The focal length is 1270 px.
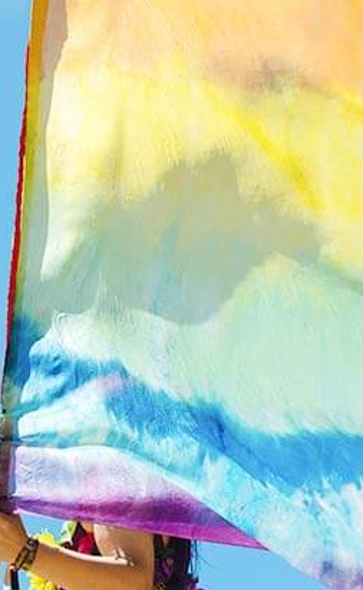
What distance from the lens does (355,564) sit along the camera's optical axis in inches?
73.0

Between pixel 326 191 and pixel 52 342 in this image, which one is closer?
pixel 326 191

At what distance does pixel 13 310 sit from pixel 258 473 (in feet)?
3.06

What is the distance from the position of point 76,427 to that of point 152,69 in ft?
2.66

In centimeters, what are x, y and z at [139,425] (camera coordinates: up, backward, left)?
(-26, -249, 8)

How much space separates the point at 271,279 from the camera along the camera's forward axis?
2.31 metres

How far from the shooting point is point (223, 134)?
2.57 metres

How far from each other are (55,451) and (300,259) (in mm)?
710

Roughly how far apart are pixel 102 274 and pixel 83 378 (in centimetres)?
23

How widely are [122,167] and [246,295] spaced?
0.57 m

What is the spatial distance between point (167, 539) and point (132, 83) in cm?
115

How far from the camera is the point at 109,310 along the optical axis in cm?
269

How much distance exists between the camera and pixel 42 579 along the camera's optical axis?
3.16 m

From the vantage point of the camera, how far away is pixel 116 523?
2.48m

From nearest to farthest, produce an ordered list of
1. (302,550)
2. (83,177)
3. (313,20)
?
(302,550)
(313,20)
(83,177)

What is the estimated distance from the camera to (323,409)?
2.09m

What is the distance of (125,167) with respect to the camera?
9.13 feet

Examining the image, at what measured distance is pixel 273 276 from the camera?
2.31 metres

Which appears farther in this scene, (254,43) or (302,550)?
(254,43)

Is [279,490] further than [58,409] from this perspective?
No

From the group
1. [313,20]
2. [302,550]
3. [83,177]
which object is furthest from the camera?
[83,177]

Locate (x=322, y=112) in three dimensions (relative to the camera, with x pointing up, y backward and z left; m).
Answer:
(0.34, -2.36, -0.26)

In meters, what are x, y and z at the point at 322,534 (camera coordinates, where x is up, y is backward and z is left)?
(-0.37, -1.95, -0.21)
